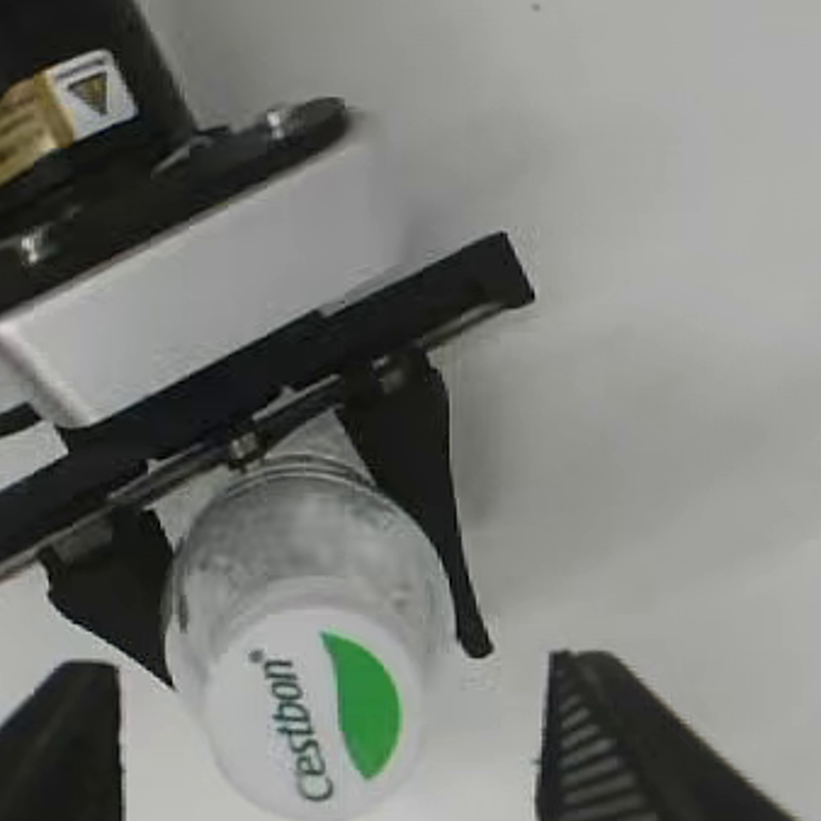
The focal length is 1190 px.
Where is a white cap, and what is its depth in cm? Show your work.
Pixel: (314, 693)
Edges: (208, 682), (421, 740)
Size in the image = sqrt((421 - 208)**2 + (740 - 682)**2) = 221 px
Actual size ~ 2.9 cm
Distance from the camera = focal length * actual size / size in the image = 1190 * 2.9 / 221 = 15.6 cm
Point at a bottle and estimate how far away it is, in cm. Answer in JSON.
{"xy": [309, 598], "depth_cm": 15.6}
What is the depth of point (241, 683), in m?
0.152
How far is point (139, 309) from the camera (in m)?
0.178
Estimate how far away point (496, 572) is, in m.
0.332
